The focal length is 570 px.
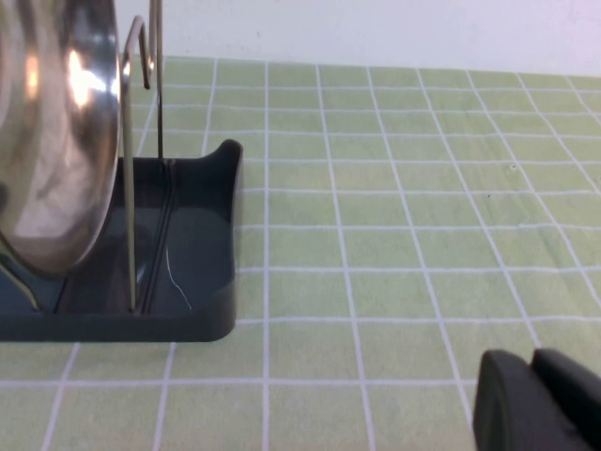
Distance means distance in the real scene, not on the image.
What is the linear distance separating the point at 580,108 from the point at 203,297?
377 mm

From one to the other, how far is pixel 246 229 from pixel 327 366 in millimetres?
110

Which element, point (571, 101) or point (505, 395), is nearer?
point (505, 395)

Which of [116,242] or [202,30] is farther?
[202,30]

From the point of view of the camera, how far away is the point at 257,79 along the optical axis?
498mm

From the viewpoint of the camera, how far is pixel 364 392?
11.12 inches

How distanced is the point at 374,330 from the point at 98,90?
19.3cm

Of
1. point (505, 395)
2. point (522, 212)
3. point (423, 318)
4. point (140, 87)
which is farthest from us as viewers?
point (140, 87)

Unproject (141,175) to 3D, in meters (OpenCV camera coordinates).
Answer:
(-0.102, -0.041, 0.372)

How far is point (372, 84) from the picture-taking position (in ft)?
1.661

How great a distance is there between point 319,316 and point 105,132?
15.1cm

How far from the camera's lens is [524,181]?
16.49 inches

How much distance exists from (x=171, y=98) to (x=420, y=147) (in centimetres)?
20.5

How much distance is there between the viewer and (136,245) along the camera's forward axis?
34.3 centimetres

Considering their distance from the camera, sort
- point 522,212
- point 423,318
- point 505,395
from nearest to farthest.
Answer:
point 505,395, point 423,318, point 522,212

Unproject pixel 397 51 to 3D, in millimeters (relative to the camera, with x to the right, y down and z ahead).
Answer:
(90, -170, 521)

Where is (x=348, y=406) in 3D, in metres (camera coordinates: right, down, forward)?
(0.024, 0.081, 0.276)

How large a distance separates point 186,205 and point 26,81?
0.133 meters

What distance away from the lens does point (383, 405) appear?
0.278 meters

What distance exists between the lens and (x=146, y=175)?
0.372 m

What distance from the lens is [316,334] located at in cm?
30.6

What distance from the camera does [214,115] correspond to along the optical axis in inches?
17.93

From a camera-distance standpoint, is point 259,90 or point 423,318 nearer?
point 423,318
